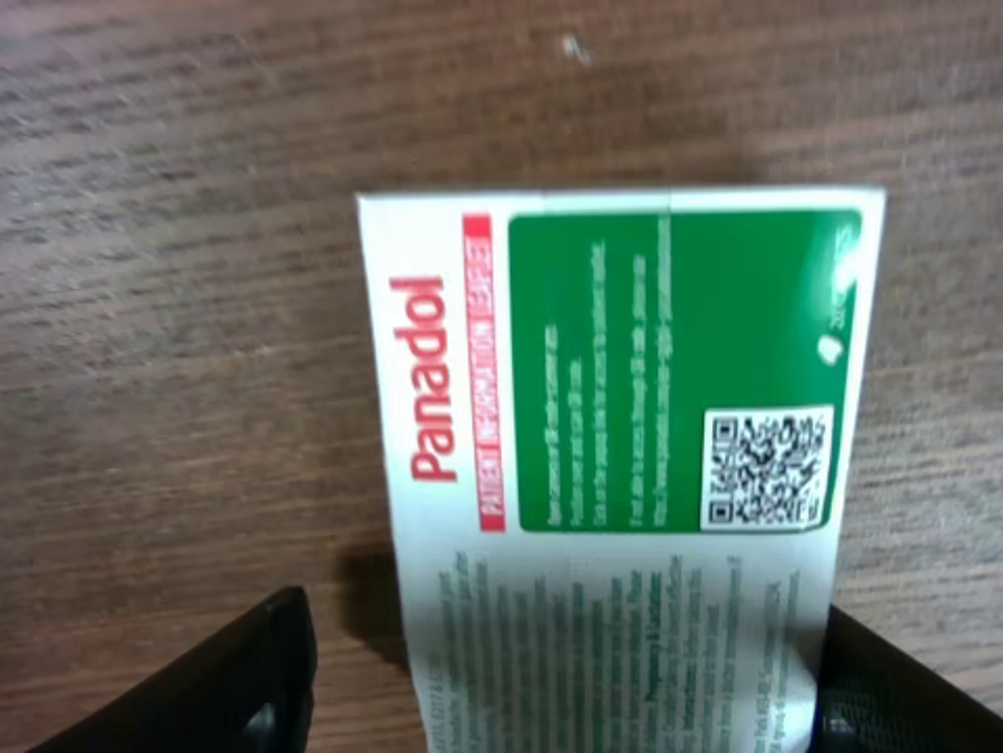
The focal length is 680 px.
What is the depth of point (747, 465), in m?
0.070
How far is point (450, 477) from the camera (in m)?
0.072
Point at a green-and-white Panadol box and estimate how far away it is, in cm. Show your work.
Position in the image: (621, 327)
Endpoints: (387, 470), (845, 470)
Apparent size = 845 - 387 = 458 px
Actual size ≈ 4.8 cm
Depth = focal length · actual size / apparent size = 680 · 4.8 / 458 = 7.1 cm
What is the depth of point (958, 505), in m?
0.107
